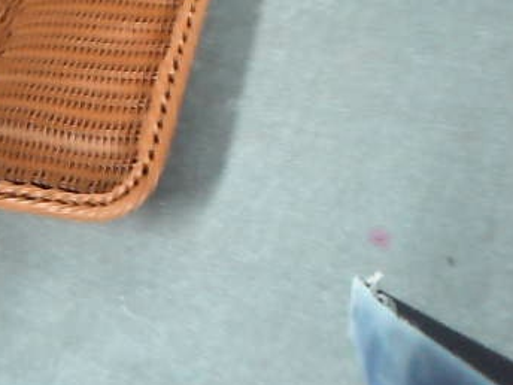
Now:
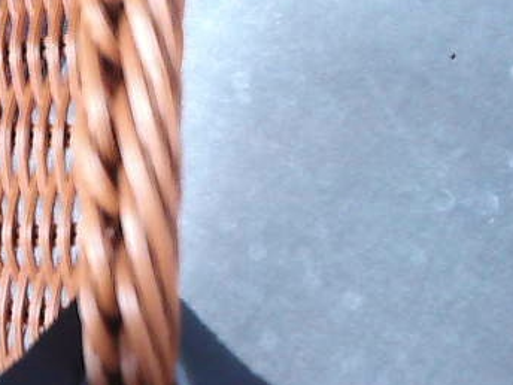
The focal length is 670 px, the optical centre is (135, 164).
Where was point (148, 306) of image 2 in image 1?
moved
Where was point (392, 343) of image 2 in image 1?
[275, 125]
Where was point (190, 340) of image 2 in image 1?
on the gripper
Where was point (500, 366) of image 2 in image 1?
[367, 111]
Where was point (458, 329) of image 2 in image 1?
[325, 96]
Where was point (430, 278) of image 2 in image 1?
[292, 67]
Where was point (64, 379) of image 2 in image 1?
on the gripper
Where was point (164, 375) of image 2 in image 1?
on the gripper
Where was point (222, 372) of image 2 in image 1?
on the gripper
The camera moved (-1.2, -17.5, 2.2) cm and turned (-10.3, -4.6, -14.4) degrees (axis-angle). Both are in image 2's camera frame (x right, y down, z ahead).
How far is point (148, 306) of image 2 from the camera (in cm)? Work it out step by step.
In image 1: it moved, so can't triangulate
Estimated depth ≈ 8.9 cm
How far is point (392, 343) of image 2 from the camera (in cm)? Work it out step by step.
In image 1: (275, 125)
Lens distortion: small
Corrected for the turn = (275, 125) rotated by (10.3, 4.6, 14.4) degrees = (357, 46)
Disparity in y = 46 - 343 = -297 px
Pixels from centre = 46 - 164 = -118 px
Depth = (focal length · move down - pixels from centre · move ahead) / disparity = (670 · (-17.5) - (-118) · 2.2) / (-297) = (-11725 - (-259.6)) / (-297) = -11465.4 / (-297) = 38.6 cm
